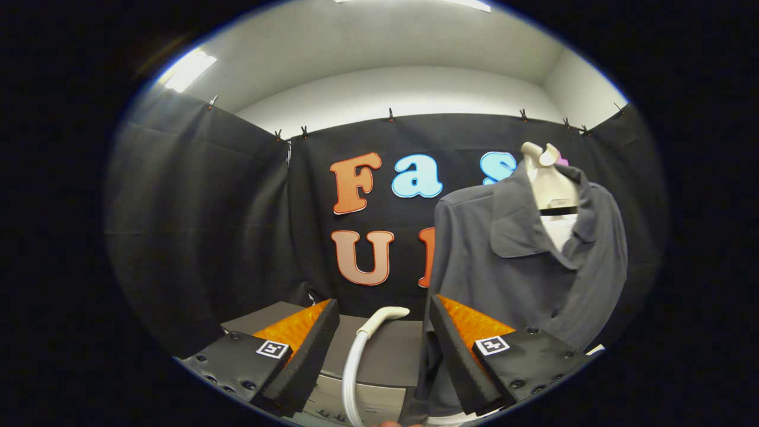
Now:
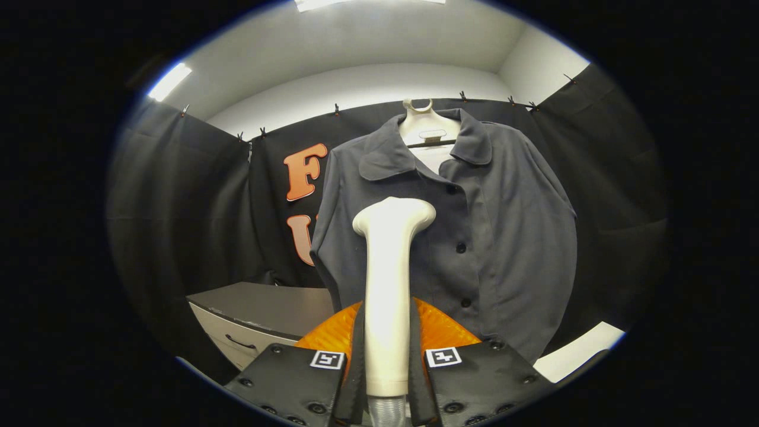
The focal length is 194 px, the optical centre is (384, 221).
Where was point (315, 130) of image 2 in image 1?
[366, 135]
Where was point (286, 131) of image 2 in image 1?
[332, 133]
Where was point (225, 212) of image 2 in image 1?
[262, 220]
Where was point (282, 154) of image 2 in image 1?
[328, 159]
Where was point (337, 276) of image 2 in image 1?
hidden
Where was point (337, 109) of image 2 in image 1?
[391, 114]
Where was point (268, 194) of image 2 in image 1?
[309, 202]
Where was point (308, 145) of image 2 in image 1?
[359, 152]
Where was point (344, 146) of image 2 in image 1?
[462, 199]
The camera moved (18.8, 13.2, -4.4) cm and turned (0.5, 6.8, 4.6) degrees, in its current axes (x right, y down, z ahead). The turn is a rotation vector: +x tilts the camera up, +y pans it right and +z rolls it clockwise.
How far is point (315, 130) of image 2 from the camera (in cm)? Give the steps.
In image 1: (366, 135)
Lens distortion: too large to triangulate
Estimated depth ≈ 118.9 cm
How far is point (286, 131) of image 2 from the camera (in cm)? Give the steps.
In image 1: (332, 133)
Lens distortion: too large to triangulate
Estimated depth ≈ 122.3 cm
